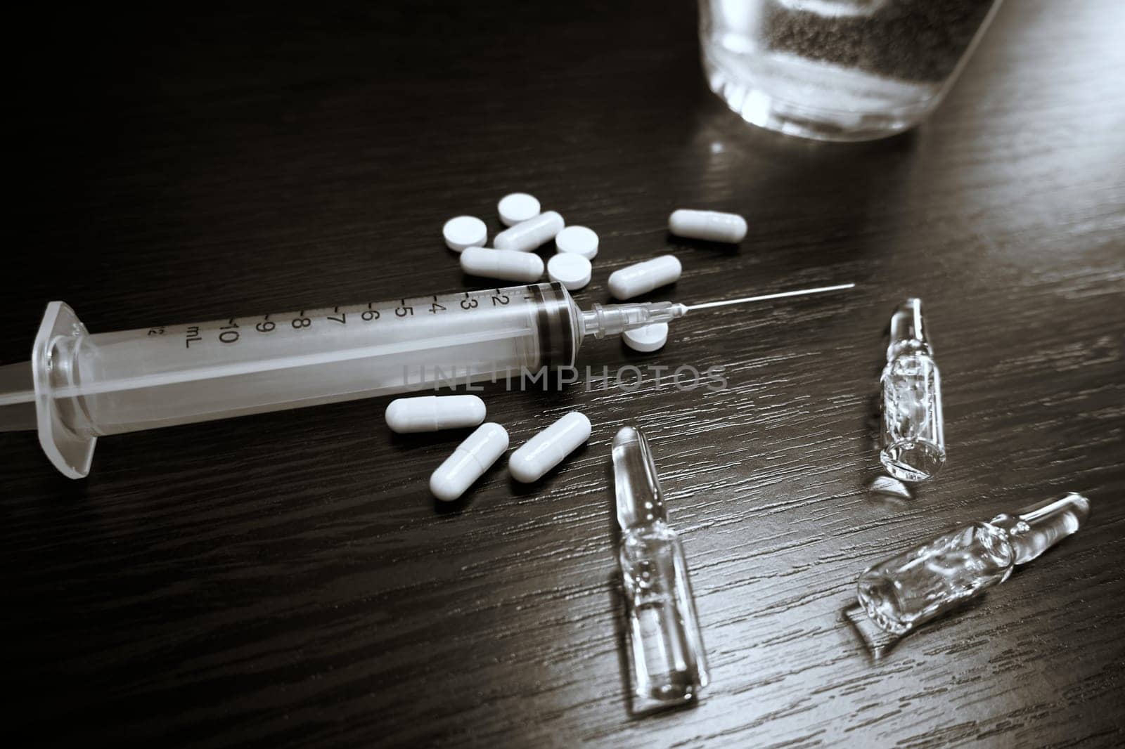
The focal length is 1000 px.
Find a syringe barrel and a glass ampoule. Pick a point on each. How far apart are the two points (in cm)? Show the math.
Syringe barrel: at (307, 355), depth: about 16.4 cm
Glass ampoule: at (654, 586), depth: about 14.3 cm
Offset across the image: about 6.4 cm
Depth offset = 16.4 - 14.3 = 2.1 cm
Total distance = sqrt(offset across the image^2 + depth offset^2) = sqrt(6.4^2 + 2.1^2) = 6.7 cm
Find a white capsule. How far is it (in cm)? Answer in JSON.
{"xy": [434, 413], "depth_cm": 16.1}
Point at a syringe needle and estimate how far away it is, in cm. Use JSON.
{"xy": [770, 296], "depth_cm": 19.1}
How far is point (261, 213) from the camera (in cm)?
20.1
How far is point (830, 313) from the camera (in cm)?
19.0
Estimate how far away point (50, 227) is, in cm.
19.4
